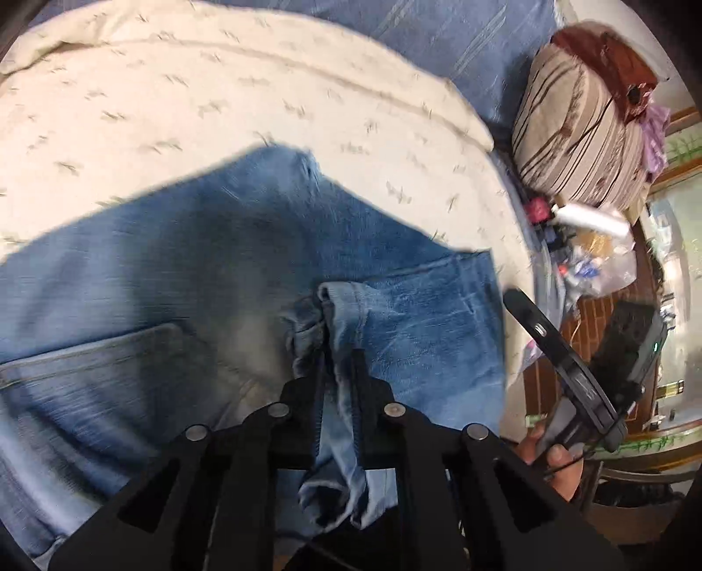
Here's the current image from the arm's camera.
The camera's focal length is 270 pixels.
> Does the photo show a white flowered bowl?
no
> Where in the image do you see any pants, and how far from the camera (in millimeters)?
(211, 264), 123 millimetres
